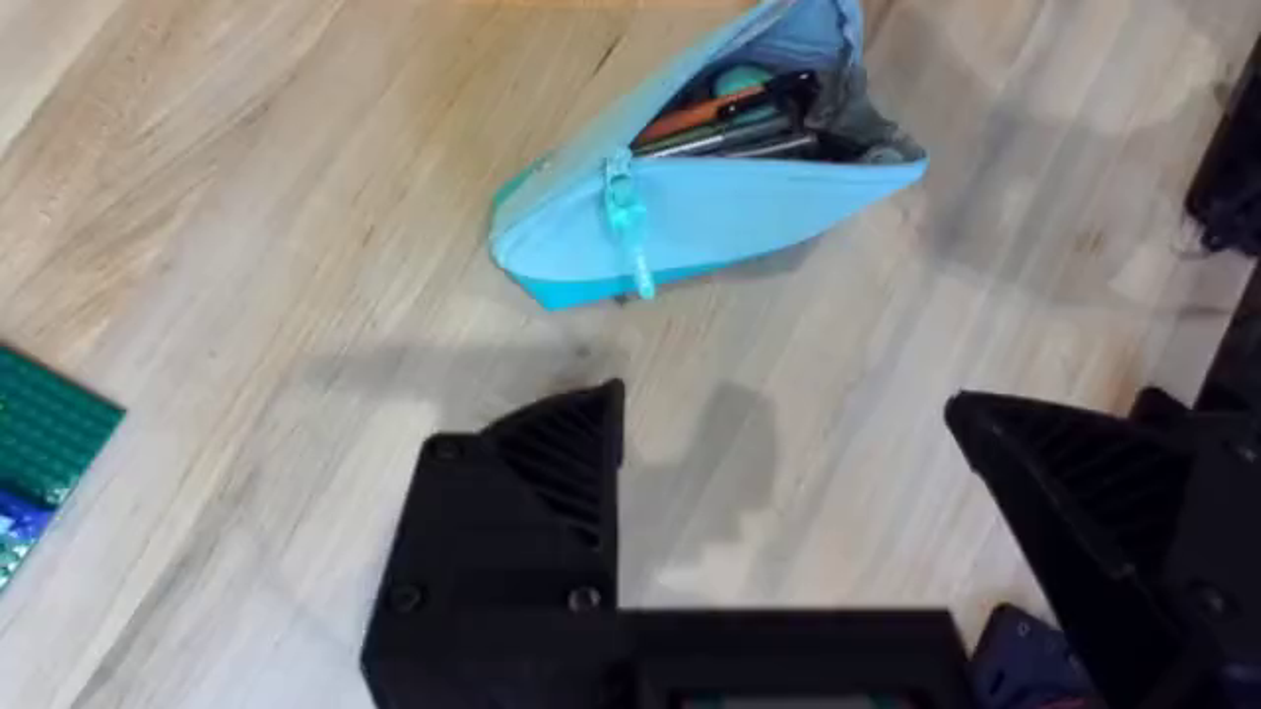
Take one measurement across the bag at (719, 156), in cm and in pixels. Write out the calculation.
Real span ≈ 23.2 cm
Endpoints: (508, 272), (864, 78)
Apparent span = sqrt((864 - 508)^2 + (272 - 78)^2) = 405 px
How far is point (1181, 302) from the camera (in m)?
0.49
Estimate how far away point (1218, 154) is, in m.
0.50
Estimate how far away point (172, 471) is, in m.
0.37
